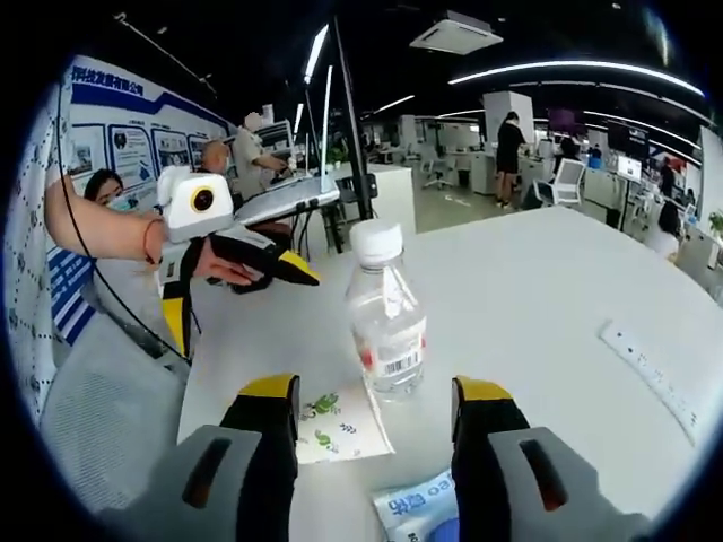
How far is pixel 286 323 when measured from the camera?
34.5 centimetres

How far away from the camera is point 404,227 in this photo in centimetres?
202.0

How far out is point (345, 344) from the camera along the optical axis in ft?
0.973

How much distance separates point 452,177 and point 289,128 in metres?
3.330

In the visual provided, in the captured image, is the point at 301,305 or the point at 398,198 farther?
the point at 398,198

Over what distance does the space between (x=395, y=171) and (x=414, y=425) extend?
186.1 centimetres

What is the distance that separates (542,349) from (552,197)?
2.545 meters

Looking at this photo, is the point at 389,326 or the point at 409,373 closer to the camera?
the point at 389,326

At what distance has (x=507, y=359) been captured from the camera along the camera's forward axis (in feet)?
0.766

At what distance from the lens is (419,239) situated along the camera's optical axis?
21.31 inches

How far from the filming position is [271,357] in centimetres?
28.6

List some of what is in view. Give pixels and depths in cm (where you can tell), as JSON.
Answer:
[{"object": "power strip", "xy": [659, 383]}, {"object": "packet", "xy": [420, 512]}, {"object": "leaf-print cup", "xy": [339, 424], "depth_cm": 14.6}, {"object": "bottle", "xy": [386, 313], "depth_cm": 15.2}]

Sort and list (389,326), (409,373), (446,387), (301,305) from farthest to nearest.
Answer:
1. (301,305)
2. (446,387)
3. (409,373)
4. (389,326)

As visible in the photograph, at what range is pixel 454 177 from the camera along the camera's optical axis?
13.896 ft

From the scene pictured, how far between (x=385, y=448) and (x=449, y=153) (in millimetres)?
5258

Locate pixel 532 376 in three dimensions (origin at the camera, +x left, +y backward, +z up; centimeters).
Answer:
(-17.7, -20.4, -11.4)

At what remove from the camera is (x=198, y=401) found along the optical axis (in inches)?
8.55

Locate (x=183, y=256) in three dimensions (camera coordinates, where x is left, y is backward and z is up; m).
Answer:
(0.181, -0.174, 0.017)
